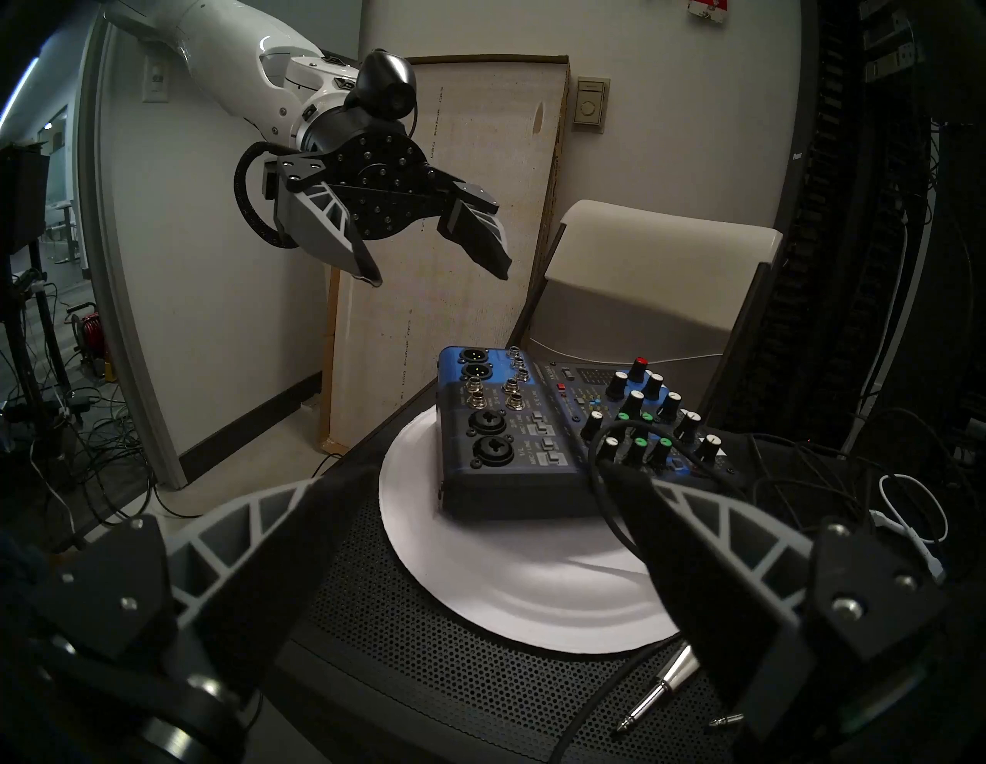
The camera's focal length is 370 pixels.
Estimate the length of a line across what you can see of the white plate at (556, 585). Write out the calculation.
True span ≈ 19.7 cm
Opposite edges: (381, 467), (645, 644)
Span in pixels = sqrt((645 - 381)^2 + (644 - 467)^2) = 318 px
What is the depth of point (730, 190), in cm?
89.0
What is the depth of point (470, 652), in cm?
16.5
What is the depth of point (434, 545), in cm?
21.3
